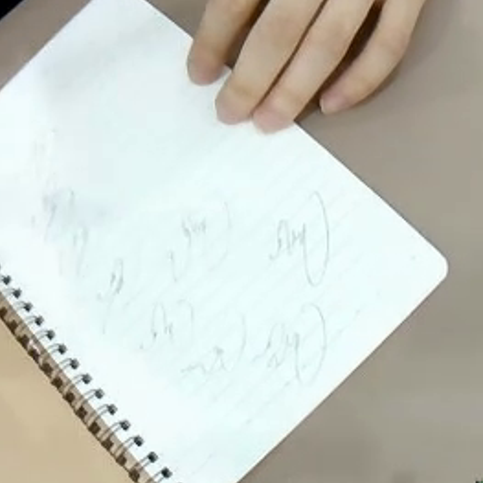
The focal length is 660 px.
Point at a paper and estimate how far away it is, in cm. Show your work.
Pixel: (212, 267)
Edge pixels: (62, 344), (270, 137)
Apparent size = sqrt((270 - 62)^2 + (344 - 137)^2) = 293 px
Actual size ≈ 12.2 cm
Distance from the camera = focal length * actual size / apparent size = 660 * 12.2 / 293 = 27.5 cm
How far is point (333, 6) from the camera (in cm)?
23.7
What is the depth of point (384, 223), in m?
0.252
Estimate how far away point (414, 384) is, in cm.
24.2
